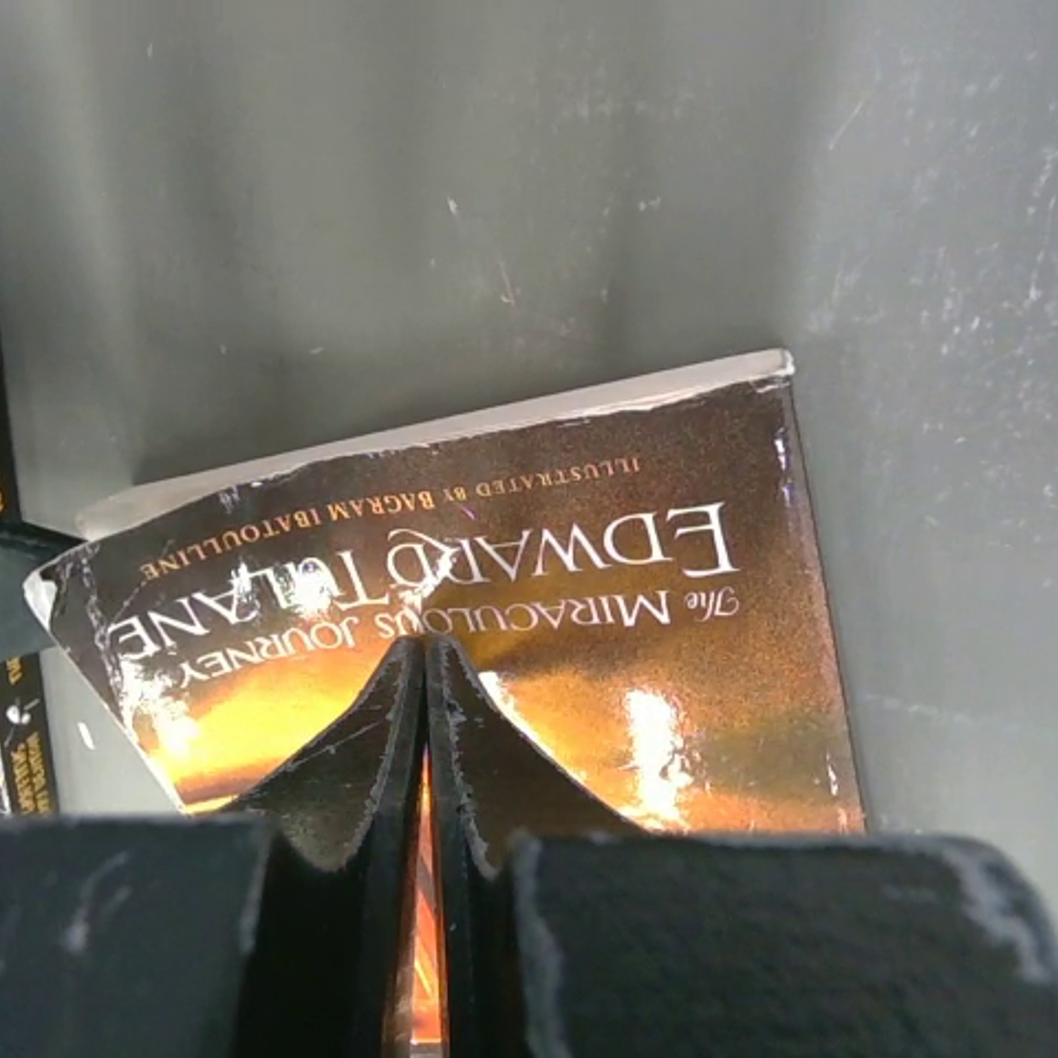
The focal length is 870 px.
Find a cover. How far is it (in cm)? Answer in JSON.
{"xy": [613, 549], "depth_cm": 12.8}
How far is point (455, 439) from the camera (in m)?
0.130
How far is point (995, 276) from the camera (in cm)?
10.7
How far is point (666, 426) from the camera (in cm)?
11.9
